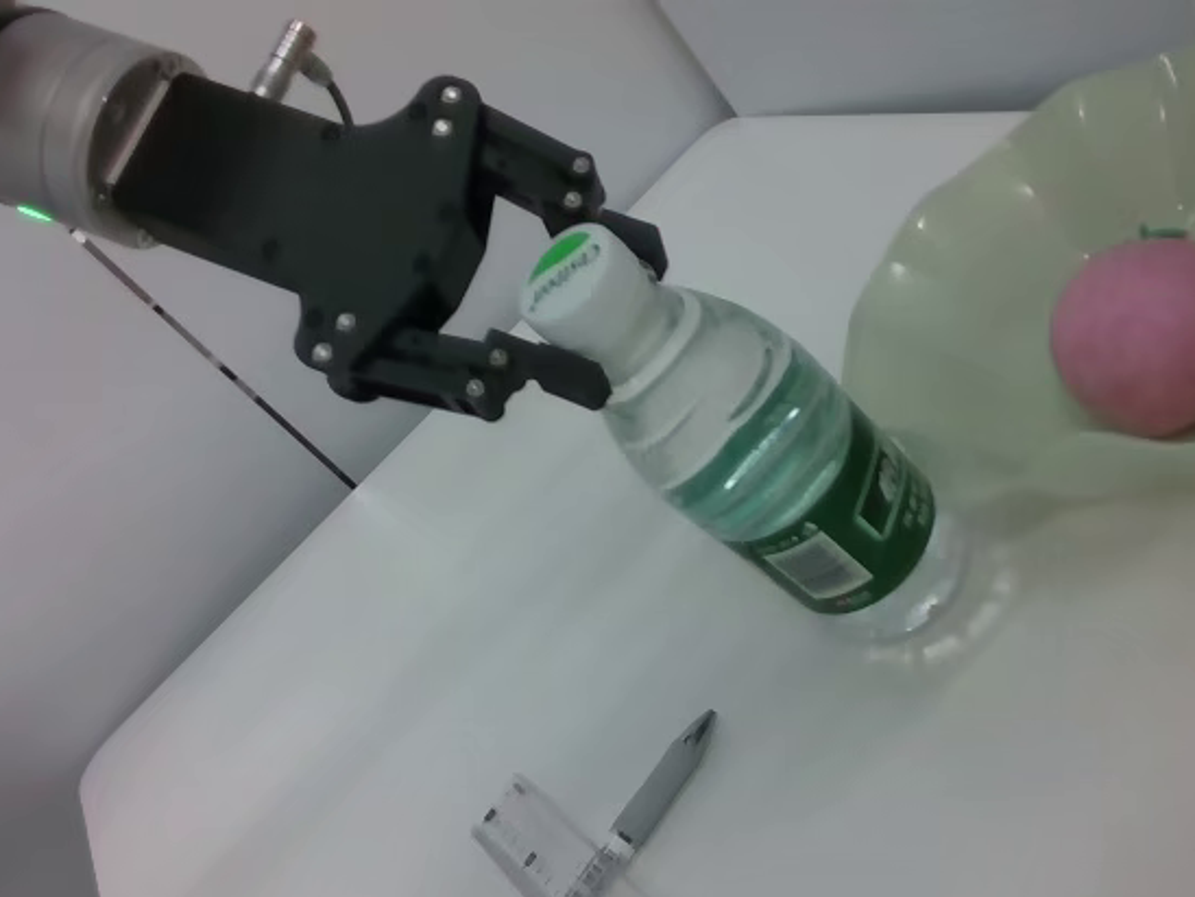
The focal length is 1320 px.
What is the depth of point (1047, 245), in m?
0.51
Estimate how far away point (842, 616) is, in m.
0.48
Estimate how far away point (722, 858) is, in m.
0.43
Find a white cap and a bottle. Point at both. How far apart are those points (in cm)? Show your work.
White cap: pixel (589, 289), depth ≈ 35.4 cm
Bottle: pixel (727, 415), depth ≈ 37.1 cm
Difference in the image plane ≈ 5.0 cm
Depth difference = 37.1 − 35.4 = 1.7 cm
Distance = √(difference in the image plane² + depth difference²) = √(5.0² + 1.7²) = 5.3 cm
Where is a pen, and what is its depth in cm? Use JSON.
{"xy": [644, 812], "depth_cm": 45.6}
